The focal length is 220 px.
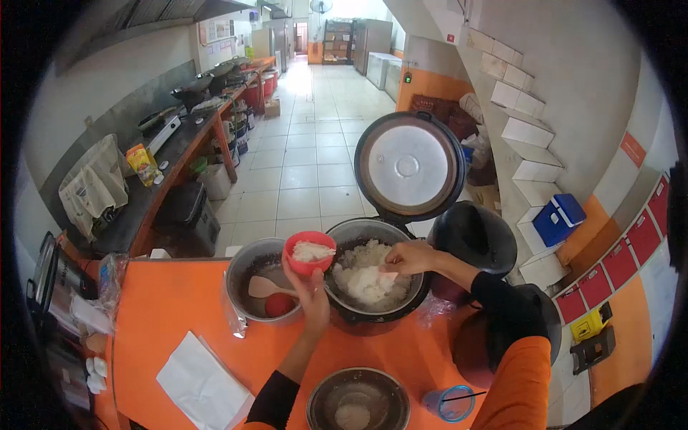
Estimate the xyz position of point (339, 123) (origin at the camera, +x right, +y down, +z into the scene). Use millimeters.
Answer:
(-152, -1501, 3313)

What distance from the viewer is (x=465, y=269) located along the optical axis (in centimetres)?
34.5

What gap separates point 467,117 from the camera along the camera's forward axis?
8.897 ft

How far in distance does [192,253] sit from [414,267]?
5.855ft

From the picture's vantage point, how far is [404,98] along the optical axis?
10.865 ft

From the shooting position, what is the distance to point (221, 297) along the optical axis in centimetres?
52.3

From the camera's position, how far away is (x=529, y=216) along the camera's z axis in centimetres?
146.0

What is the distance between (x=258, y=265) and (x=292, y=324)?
242mm

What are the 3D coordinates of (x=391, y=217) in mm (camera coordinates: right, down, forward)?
(106, 2, 545)

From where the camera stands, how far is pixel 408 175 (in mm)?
509

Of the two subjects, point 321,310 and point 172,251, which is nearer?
point 321,310

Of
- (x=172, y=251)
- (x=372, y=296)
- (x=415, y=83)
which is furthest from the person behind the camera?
(x=415, y=83)

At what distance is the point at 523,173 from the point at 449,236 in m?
1.587

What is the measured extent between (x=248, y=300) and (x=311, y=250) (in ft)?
1.099

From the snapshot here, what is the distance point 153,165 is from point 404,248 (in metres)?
1.433

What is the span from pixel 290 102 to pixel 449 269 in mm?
4501

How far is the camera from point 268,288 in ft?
1.960

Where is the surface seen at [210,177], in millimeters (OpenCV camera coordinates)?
(-1350, -381, 1826)

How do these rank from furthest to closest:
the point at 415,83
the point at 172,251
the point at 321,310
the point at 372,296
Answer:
the point at 415,83 > the point at 172,251 > the point at 372,296 > the point at 321,310

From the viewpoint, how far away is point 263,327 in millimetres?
506

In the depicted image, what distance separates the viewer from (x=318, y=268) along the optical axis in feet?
1.161

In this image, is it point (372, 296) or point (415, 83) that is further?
point (415, 83)
